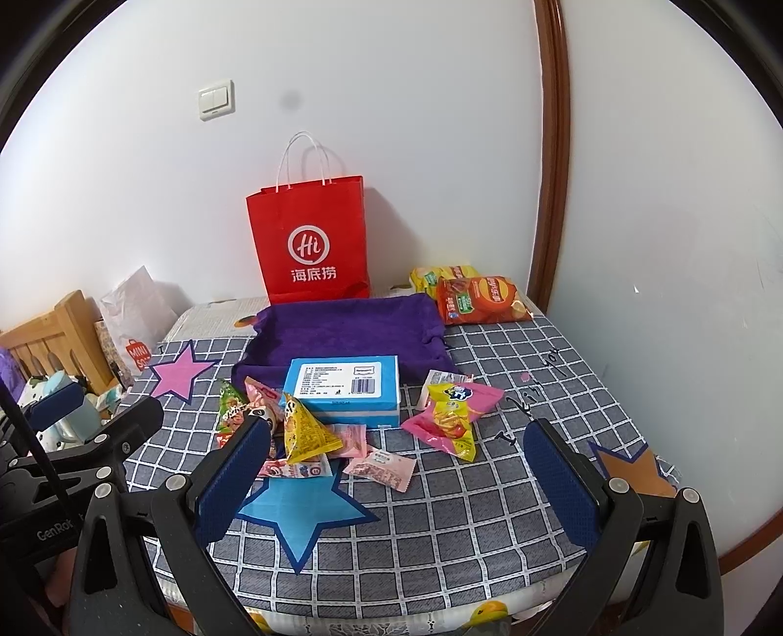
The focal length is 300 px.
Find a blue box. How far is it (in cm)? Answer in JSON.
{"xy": [338, 389], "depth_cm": 37.8}
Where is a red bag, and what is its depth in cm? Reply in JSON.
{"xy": [308, 228], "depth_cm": 53.9}
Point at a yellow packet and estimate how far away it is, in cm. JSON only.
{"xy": [308, 438], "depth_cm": 32.0}
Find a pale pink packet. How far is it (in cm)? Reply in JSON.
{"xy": [390, 469], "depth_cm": 32.4}
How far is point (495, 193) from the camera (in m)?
0.66
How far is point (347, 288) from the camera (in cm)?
62.6
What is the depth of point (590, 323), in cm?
62.3
